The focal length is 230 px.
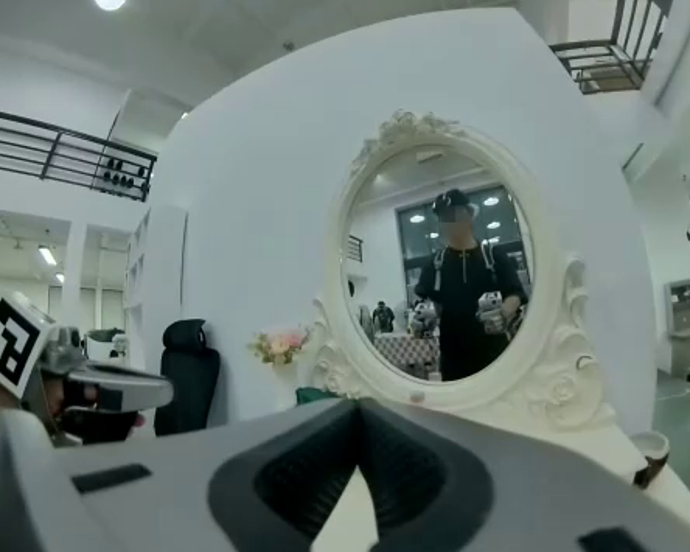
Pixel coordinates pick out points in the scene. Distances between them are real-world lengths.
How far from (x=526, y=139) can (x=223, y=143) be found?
156.8 cm

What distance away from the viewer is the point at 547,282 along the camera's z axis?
349 mm

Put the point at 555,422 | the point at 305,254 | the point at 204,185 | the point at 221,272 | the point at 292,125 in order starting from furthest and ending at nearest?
1. the point at 204,185
2. the point at 221,272
3. the point at 292,125
4. the point at 305,254
5. the point at 555,422

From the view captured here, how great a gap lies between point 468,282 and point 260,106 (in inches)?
52.33

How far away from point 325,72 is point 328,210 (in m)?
0.676

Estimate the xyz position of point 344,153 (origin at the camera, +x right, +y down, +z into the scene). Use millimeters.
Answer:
(-4, -372, 665)

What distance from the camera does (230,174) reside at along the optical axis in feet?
3.682

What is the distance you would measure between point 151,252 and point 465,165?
1.692 m

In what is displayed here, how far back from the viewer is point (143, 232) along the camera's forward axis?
53.80 inches

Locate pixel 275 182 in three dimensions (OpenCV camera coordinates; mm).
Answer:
(-266, -358, 853)

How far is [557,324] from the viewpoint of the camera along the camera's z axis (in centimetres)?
32.4

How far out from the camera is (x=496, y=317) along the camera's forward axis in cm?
42.8

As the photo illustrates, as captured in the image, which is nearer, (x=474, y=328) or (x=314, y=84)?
(x=474, y=328)

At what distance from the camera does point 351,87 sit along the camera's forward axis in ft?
2.283

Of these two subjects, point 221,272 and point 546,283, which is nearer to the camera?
point 546,283

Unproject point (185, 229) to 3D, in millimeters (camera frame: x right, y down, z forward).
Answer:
(-1108, -328, 1452)

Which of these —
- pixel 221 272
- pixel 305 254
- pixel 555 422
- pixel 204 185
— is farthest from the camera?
pixel 204 185

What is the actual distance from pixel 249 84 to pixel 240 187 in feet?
2.999

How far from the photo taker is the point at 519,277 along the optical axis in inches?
16.02

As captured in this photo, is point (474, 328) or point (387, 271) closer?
point (474, 328)

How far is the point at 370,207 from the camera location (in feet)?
2.039

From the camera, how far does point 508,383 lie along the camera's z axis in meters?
0.357

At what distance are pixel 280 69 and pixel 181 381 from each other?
1731 millimetres
